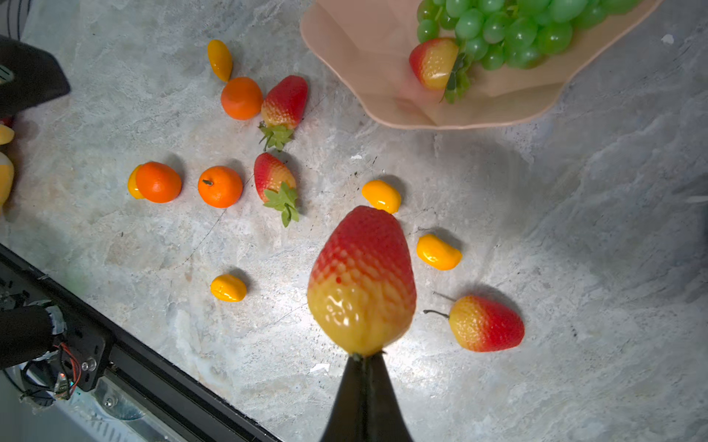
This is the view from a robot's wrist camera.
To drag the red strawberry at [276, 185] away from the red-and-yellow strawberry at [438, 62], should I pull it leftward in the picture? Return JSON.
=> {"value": "yes"}
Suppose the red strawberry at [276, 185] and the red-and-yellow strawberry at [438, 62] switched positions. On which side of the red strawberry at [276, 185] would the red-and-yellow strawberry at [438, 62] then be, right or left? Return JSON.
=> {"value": "left"}
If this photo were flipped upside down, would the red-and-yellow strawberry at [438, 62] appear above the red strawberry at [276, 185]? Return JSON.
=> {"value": "no"}
